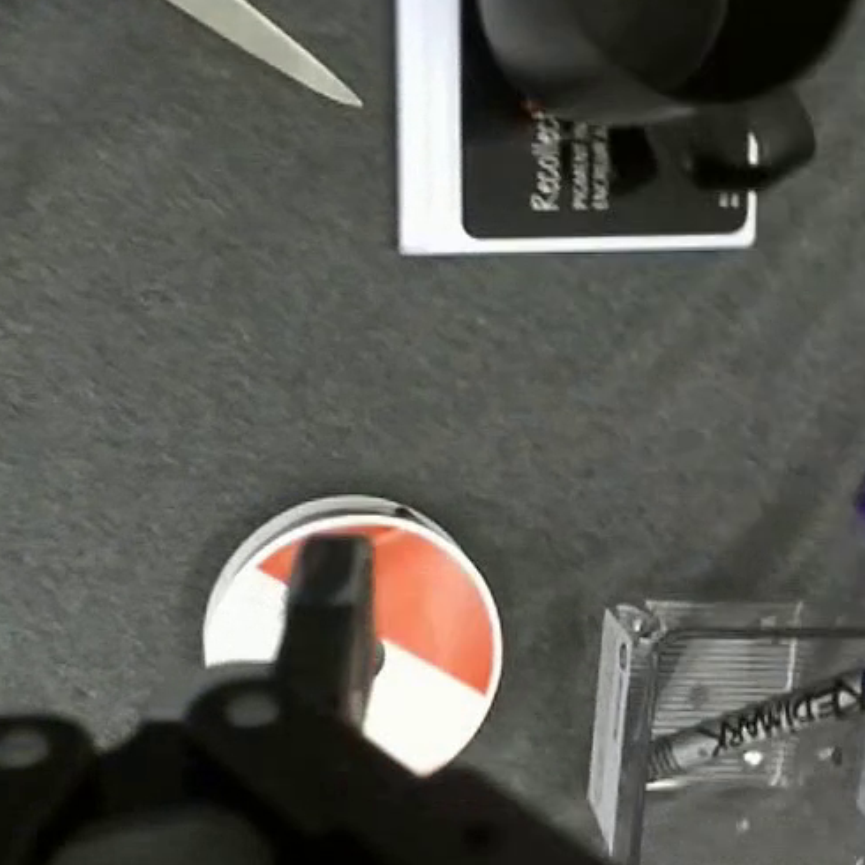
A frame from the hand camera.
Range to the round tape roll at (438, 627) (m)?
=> 0.445
